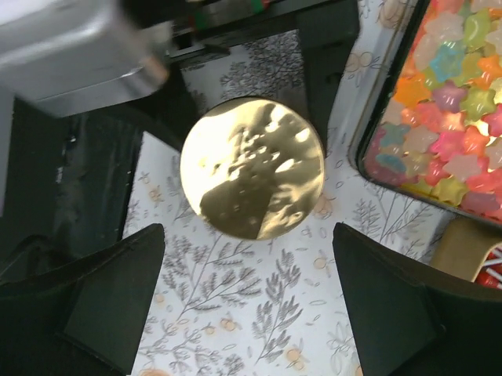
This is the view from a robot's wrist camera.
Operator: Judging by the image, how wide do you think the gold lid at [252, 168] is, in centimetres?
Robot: 8.1
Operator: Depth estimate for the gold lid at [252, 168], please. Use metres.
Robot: 0.171
